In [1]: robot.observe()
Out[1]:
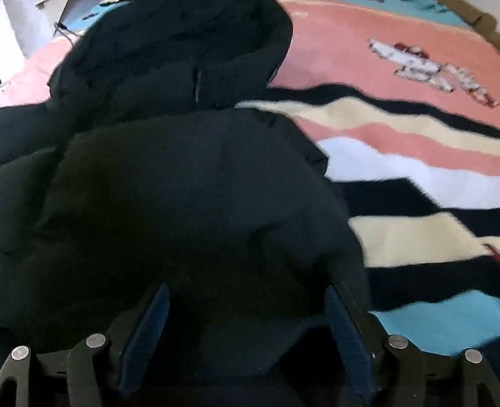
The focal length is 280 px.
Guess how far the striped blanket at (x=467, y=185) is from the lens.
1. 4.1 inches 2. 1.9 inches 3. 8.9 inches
3.
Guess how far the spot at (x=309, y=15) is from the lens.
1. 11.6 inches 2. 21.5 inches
2.
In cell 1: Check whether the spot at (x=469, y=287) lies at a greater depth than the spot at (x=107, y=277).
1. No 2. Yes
2.
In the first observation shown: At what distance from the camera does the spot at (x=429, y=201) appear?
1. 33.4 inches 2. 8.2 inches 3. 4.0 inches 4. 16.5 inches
2.
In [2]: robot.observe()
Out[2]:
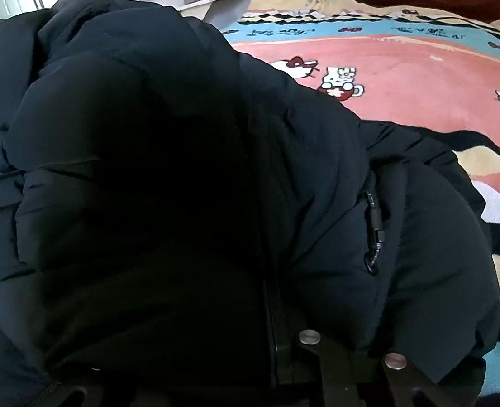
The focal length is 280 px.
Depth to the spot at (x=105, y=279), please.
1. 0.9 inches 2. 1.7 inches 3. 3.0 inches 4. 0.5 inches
3.
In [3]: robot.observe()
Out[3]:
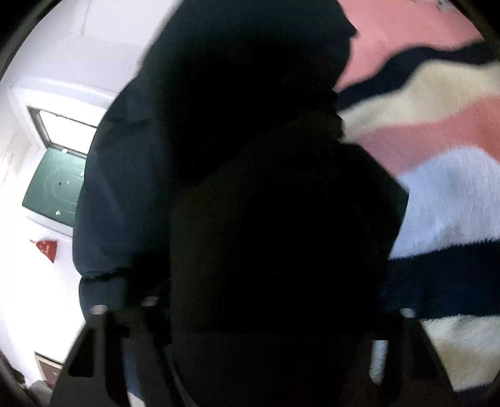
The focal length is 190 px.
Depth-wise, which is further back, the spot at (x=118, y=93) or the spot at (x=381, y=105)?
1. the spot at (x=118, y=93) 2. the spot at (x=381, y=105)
1.
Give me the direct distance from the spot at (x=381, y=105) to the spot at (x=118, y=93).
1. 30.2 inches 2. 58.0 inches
2.
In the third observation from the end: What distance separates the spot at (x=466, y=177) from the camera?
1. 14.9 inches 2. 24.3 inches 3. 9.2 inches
3.
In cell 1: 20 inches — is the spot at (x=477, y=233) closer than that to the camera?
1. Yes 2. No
1.
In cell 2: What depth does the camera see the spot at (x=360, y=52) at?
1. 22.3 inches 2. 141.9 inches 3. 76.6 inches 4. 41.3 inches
1.
